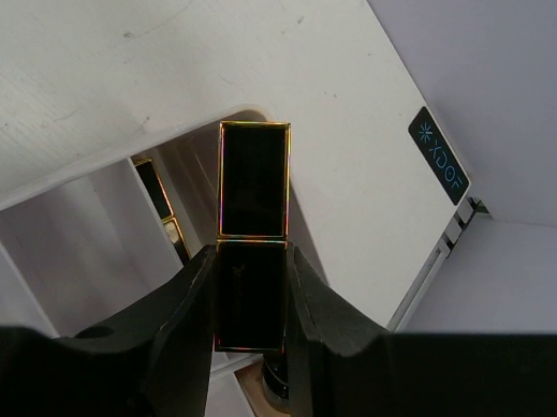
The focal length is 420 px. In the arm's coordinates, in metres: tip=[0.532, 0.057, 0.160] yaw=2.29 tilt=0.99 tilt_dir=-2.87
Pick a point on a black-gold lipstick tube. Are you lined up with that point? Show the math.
Black-gold lipstick tube: at (253, 191)
Going straight down, the gripper lands at: (251, 254)
Error right in the image: about -0.006 m
Error up in the image: about 0.022 m
Image right, in the arm's axes = (cos(yaw), sin(yaw)) = (cos(2.29), sin(2.29)) = (-0.659, 0.752)
Image up, in the arm's axes = (-sin(yaw), cos(yaw)) = (-0.752, -0.659)
Move = error right * image right + error up * image up = -0.006 * (-0.659, 0.752) + 0.022 * (-0.752, -0.659) = (-0.013, -0.019) m
Goal = tip + move = (0.532, 0.057) + (-0.013, -0.019) = (0.519, 0.038) m
Distance to move = sqrt((-0.013)^2 + (-0.019)^2) = 0.023 m
Lined up (within 0.02 m)? 0.023 >= 0.02, so no
